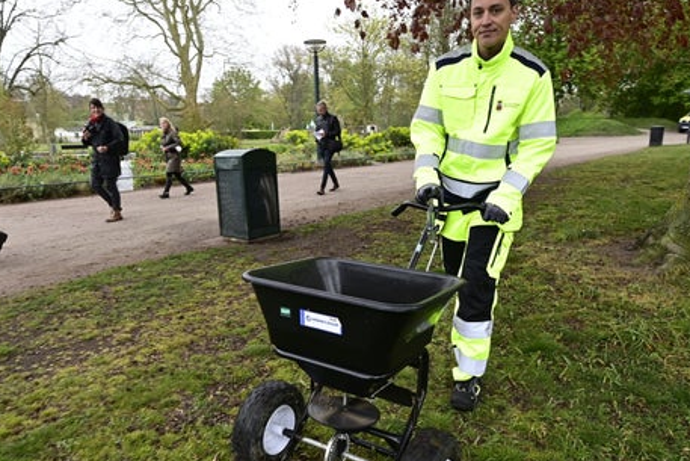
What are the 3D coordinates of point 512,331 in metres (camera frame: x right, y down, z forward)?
(1.23, 0.75, 3.89)

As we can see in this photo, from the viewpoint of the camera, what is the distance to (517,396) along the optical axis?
3069 mm

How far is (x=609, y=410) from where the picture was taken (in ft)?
9.50

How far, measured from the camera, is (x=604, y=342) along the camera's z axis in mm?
3659

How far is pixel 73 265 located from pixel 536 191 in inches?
311

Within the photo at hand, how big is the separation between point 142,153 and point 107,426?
1643 centimetres

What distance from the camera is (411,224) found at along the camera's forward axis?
25.0 feet

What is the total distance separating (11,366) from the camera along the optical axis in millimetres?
3569

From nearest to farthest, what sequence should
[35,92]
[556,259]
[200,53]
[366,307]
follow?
[366,307]
[556,259]
[200,53]
[35,92]

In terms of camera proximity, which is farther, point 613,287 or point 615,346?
point 613,287

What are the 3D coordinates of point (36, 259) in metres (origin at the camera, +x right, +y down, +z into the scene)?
(-3.60, 0.35, 6.33)

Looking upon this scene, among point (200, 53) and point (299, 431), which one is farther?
point (200, 53)

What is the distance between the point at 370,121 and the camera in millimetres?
34372

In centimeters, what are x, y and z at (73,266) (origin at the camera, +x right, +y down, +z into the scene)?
(-301, 41, 598)

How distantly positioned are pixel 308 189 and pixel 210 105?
21.1m

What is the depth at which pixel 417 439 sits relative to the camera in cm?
204

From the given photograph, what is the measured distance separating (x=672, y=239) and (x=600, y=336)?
171 centimetres

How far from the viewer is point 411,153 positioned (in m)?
20.8

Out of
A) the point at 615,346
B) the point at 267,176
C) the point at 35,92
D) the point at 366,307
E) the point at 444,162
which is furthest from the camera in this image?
the point at 35,92

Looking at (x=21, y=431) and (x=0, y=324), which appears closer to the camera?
(x=21, y=431)

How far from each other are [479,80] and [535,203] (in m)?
6.48

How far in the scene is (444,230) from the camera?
3.02m

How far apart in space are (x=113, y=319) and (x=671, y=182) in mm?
9979
